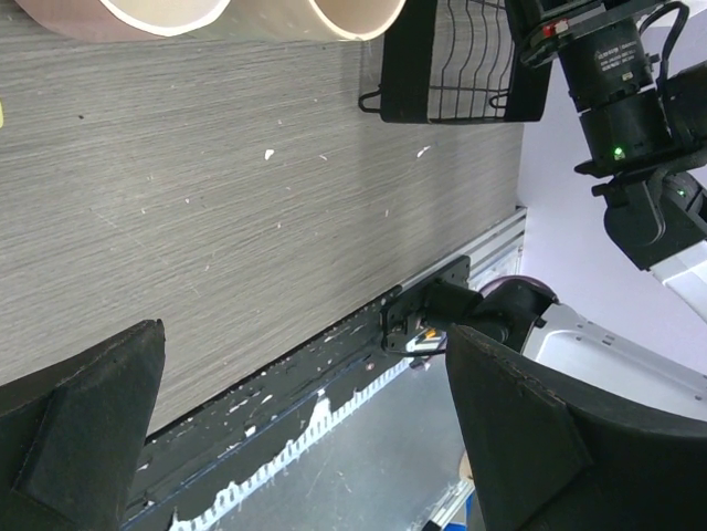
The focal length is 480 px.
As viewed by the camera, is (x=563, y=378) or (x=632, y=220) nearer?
(x=563, y=378)

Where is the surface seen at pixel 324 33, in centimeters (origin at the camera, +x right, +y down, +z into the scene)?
(-1.5, -11.2, 23.0)

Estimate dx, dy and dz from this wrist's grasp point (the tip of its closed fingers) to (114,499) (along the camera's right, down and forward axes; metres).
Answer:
(-0.039, 0.035, -0.044)

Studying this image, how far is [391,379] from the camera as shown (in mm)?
634

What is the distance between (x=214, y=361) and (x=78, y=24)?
10.69 inches

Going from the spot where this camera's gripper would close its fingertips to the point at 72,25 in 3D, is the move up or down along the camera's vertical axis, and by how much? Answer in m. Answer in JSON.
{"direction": "up", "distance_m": 0.129}

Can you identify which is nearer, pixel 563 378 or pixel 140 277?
pixel 563 378

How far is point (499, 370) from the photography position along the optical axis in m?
0.11

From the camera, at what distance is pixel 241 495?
18.08 inches

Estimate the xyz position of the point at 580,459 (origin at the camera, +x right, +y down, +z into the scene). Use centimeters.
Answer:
(3.5, 3.0, 7.7)

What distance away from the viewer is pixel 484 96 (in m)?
0.61

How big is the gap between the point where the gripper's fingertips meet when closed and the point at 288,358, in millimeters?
330

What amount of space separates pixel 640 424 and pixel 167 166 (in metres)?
0.31

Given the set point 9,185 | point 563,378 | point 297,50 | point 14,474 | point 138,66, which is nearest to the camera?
point 14,474

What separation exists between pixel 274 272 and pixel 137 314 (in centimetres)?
13.0

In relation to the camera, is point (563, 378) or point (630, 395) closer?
point (563, 378)

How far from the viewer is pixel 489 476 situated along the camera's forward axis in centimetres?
11.3

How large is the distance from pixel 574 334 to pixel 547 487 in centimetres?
47.5

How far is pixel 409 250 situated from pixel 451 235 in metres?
0.10

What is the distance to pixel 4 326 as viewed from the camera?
0.26 meters

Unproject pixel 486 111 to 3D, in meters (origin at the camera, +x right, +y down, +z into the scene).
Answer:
(0.167, -0.196, 0.623)

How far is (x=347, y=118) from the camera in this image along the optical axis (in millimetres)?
449

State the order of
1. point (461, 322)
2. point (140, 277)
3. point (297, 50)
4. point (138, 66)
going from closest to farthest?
point (138, 66) < point (140, 277) < point (297, 50) < point (461, 322)

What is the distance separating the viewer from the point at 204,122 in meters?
0.33

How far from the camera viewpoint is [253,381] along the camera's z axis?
0.43 meters

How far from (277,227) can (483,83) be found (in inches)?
13.54

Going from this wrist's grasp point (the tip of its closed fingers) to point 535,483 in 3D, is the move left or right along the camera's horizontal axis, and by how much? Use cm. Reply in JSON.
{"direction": "right", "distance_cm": 5.0}
